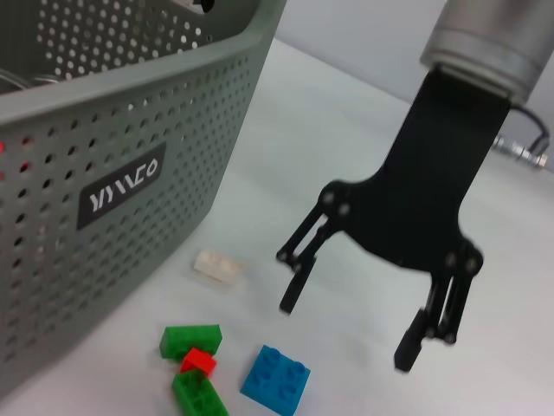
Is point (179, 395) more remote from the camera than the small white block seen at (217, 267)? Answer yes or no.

No

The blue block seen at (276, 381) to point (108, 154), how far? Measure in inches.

6.1 in

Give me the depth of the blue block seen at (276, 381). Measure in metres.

0.288 m

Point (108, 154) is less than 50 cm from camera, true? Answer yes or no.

Yes

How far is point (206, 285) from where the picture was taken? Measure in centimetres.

34.4 cm

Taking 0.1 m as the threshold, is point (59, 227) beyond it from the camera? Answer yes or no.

Yes

